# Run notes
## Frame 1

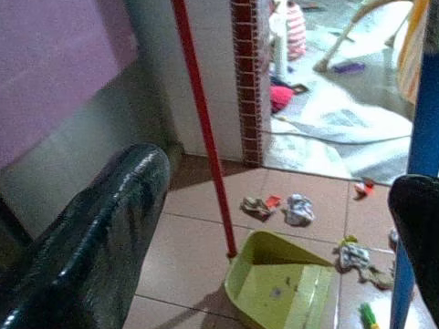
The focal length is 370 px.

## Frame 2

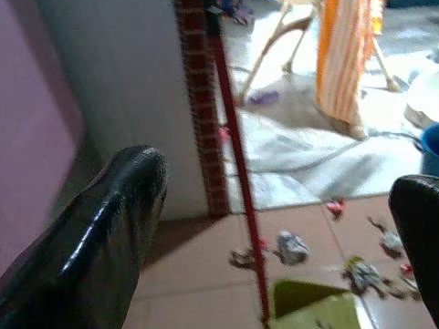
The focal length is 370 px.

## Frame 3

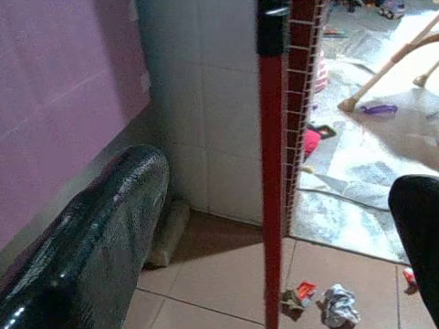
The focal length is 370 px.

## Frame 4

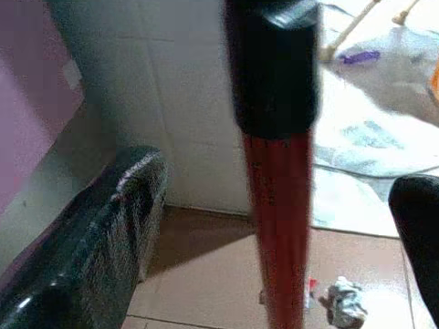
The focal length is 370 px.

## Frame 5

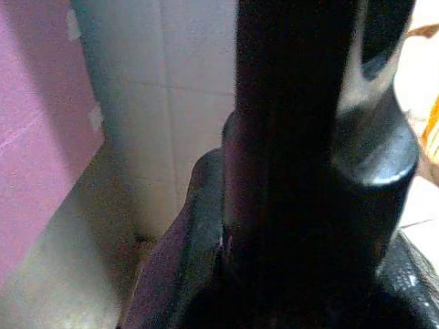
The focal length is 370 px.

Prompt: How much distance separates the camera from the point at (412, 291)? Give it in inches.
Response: ~2.2 inches.

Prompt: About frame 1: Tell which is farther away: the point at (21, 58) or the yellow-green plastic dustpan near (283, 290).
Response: The yellow-green plastic dustpan near (283, 290).

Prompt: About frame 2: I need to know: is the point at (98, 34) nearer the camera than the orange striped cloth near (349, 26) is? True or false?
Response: True.

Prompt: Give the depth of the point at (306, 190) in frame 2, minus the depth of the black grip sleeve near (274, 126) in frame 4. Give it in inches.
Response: 50.0 inches.

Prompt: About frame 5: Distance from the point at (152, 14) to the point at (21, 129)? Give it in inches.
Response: ~10.4 inches.

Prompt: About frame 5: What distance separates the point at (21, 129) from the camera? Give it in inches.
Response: ~18.3 inches.

